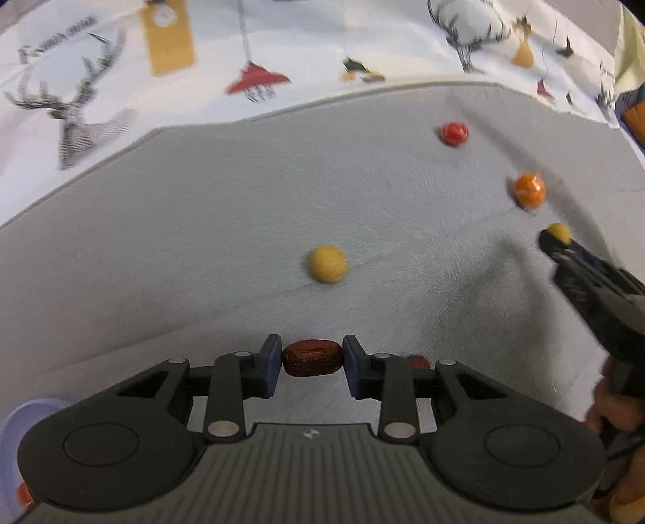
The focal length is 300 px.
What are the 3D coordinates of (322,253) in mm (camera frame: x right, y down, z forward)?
(6, -11, 212)

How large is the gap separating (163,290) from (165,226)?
0.058 metres

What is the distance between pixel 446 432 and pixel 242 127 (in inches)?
12.25

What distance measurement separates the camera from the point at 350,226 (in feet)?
0.791

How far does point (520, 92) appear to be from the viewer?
373mm

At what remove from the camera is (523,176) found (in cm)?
26.3

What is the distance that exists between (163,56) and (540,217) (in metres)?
0.499

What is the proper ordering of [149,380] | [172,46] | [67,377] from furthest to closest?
[172,46] > [67,377] > [149,380]

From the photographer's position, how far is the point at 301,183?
0.843 feet

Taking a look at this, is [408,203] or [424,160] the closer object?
[408,203]

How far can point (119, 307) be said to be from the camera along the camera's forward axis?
0.199 meters

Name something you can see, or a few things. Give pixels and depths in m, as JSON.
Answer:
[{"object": "grey mat", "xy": [201, 241], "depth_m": 0.227}, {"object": "dark red date", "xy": [313, 358], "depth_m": 0.130}, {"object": "white tablecloth", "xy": [282, 48], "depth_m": 0.319}, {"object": "orange fruit", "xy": [530, 190], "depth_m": 0.254}, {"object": "red fruit", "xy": [454, 134], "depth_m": 0.282}, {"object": "yellow fruit", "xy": [560, 231], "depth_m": 0.194}]

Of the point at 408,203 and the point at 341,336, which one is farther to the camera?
the point at 408,203

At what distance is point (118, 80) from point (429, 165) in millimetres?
400

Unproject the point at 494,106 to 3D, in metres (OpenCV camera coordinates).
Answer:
(0.264, -0.237, 0.332)

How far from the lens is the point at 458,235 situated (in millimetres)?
245

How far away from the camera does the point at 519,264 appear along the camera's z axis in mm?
237

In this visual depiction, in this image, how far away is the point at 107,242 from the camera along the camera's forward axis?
0.221 metres
